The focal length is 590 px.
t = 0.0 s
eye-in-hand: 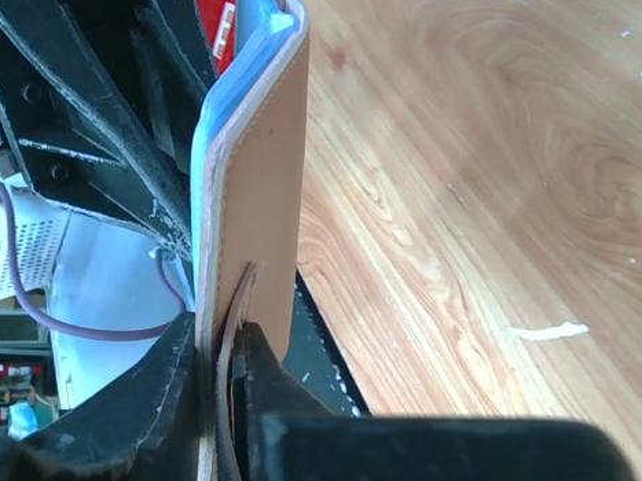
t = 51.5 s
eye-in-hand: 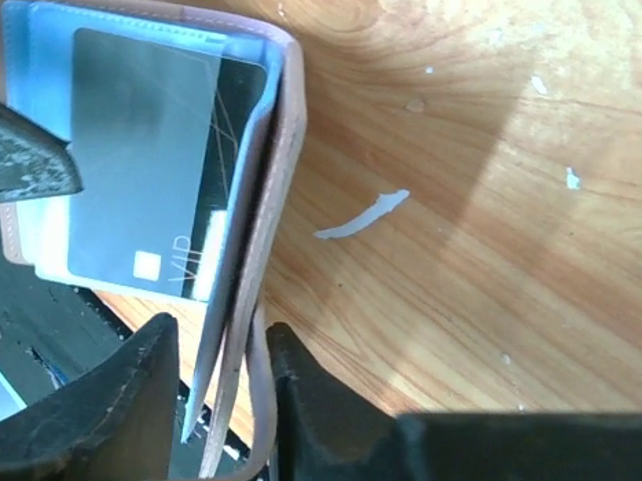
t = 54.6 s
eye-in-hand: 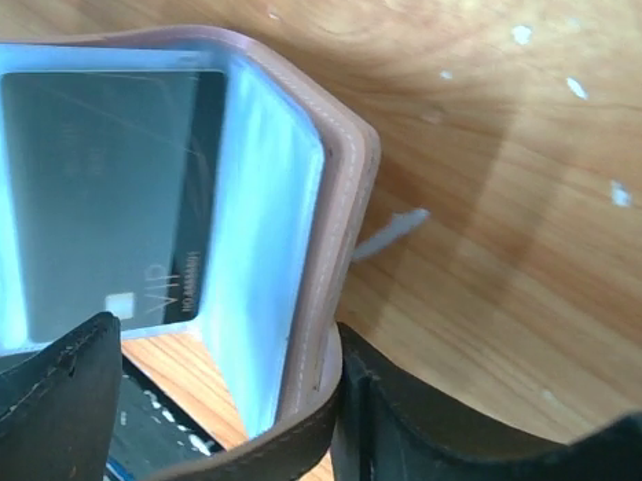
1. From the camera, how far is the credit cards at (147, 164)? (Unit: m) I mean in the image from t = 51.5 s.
About 0.170 m.
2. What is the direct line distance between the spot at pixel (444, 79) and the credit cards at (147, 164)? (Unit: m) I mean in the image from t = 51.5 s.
About 0.085 m.
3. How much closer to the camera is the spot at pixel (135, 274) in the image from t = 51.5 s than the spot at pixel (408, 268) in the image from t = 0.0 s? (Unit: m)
0.119 m.
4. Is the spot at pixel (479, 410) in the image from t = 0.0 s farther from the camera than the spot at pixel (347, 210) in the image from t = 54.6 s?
Yep.
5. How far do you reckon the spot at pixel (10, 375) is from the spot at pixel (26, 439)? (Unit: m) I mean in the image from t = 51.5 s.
About 0.322 m.
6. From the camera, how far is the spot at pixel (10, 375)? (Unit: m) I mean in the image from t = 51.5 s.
About 0.345 m.
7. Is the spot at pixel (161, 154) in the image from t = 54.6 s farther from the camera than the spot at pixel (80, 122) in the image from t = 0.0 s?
Nope.
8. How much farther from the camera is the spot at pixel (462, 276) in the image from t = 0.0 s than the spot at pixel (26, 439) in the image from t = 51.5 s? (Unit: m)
0.216 m.
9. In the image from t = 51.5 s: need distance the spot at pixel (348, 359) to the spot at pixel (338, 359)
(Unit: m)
About 0.004 m.
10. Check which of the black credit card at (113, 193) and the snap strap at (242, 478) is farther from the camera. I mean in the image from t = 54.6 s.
The black credit card.
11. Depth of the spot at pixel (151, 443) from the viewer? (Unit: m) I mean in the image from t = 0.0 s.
About 0.073 m.
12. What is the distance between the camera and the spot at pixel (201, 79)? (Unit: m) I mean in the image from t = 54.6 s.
About 0.142 m.
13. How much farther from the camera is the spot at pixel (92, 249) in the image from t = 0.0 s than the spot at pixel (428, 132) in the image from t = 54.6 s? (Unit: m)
0.643 m.
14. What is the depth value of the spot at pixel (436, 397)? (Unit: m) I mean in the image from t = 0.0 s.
About 0.292 m.
